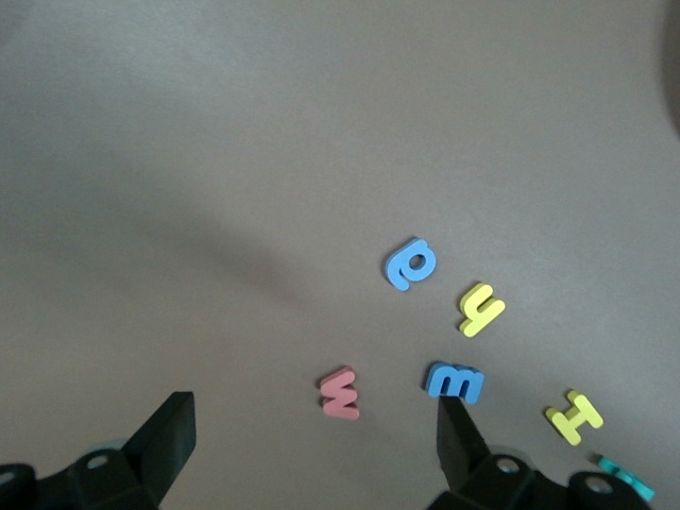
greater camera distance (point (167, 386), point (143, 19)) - point (167, 386)
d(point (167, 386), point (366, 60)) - 24.5 cm
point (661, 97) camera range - 26.8 cm
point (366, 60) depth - 24.9 cm
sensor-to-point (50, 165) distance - 24.3 cm
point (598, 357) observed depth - 29.8 cm
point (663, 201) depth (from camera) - 28.1 cm
